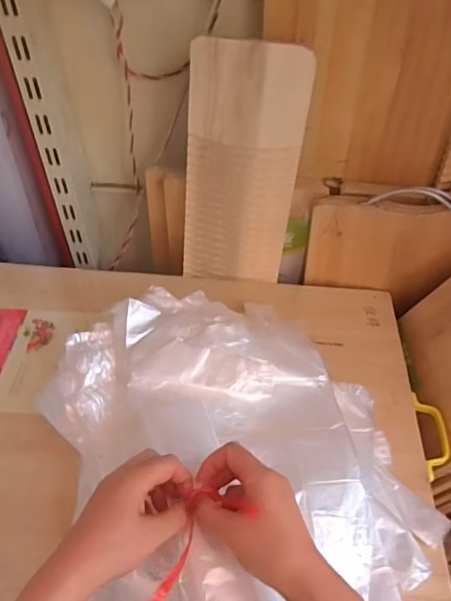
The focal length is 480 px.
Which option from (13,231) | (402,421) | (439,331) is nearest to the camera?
(402,421)

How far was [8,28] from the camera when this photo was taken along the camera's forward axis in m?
0.62

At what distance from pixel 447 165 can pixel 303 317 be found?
30.1 centimetres

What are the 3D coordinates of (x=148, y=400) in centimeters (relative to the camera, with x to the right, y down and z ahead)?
(-8.7, 11.3, 53.0)

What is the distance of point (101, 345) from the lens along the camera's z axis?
58.1 cm

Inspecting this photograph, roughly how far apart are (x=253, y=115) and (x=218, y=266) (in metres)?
0.23

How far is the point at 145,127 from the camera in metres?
0.75

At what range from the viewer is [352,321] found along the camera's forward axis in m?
0.72

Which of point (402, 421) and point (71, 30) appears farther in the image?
point (71, 30)

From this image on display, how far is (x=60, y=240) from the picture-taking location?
85.9cm

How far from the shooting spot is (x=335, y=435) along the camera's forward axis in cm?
51.8

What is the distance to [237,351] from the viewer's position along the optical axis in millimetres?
566

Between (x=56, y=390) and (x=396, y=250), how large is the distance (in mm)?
518

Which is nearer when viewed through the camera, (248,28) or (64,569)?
(64,569)

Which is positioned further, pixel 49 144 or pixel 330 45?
pixel 49 144

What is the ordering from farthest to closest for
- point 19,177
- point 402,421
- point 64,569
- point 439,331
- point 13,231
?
1. point 13,231
2. point 19,177
3. point 439,331
4. point 402,421
5. point 64,569

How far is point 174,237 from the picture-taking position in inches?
31.57

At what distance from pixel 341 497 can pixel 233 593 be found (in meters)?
0.15

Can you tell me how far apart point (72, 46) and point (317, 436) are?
644 mm

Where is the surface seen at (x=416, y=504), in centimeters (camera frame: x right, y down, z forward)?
(21.2, 22.7, 51.6)

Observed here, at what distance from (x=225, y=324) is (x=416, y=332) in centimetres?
32.1

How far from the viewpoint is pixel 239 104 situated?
0.64m

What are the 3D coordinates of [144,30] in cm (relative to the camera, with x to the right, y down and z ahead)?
(-10.9, -36.2, 67.2)
